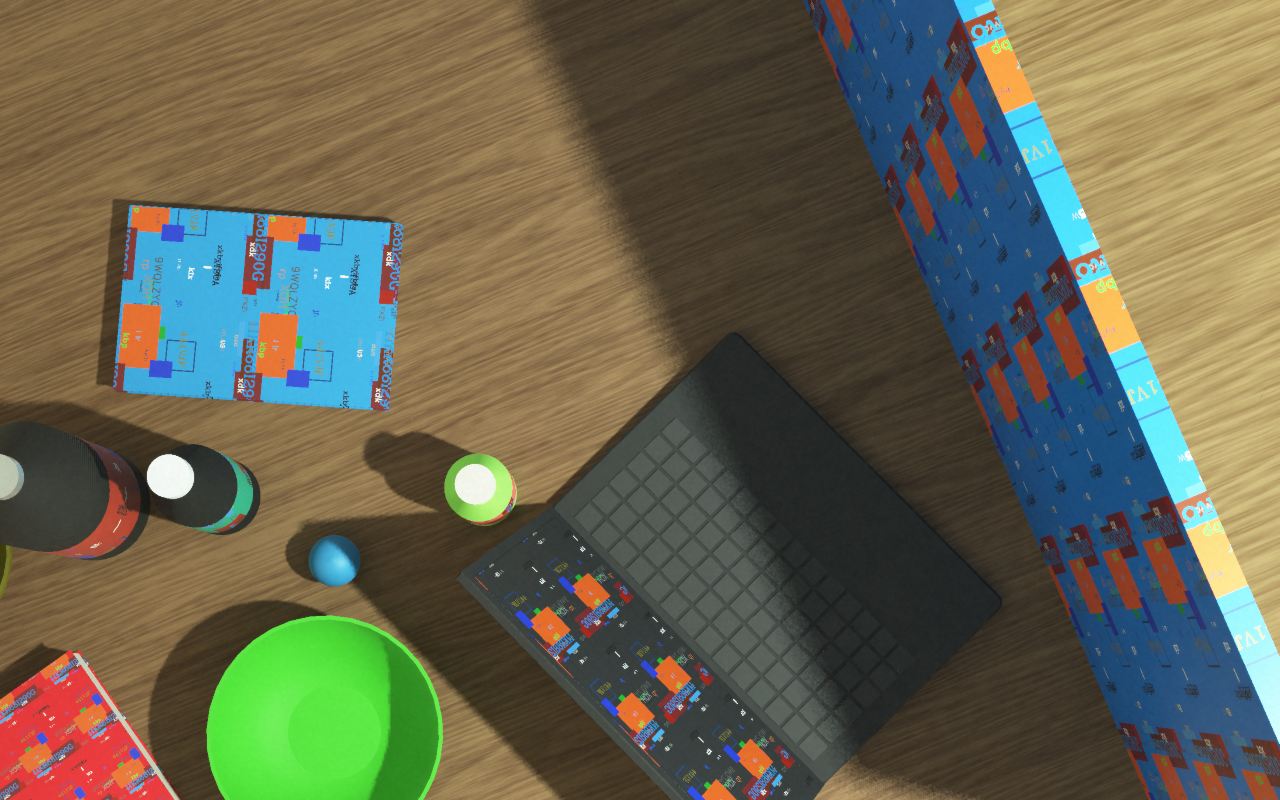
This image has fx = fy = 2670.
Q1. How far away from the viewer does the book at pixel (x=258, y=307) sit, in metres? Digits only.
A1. 2.09

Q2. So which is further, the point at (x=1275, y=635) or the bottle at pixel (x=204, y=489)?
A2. point at (x=1275, y=635)

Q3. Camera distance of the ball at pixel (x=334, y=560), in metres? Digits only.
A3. 2.04

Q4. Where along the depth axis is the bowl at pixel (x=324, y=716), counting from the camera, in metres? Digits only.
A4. 2.07

